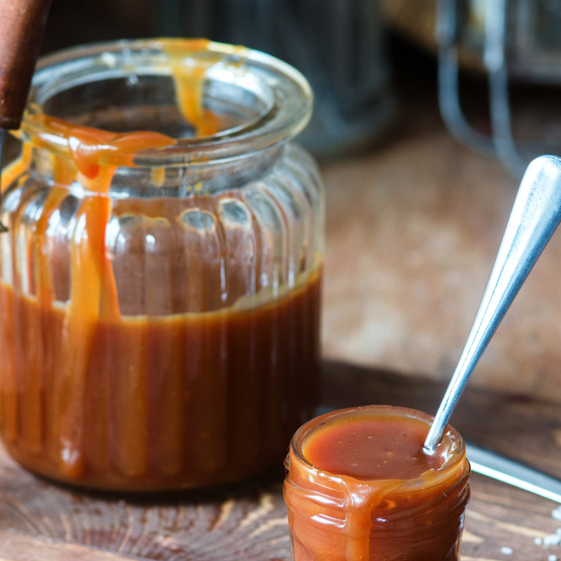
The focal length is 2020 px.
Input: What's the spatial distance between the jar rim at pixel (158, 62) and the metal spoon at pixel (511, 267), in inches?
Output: Straight line: 6.5 in.
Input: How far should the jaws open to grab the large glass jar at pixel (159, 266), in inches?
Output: Maybe 3.8 in.
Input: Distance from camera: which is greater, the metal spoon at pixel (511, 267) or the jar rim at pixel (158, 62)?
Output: I think the jar rim.
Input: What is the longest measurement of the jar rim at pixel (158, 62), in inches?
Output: 3.5 in, roughly.
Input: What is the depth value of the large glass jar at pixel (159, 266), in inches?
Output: Estimated at 23.6 in.
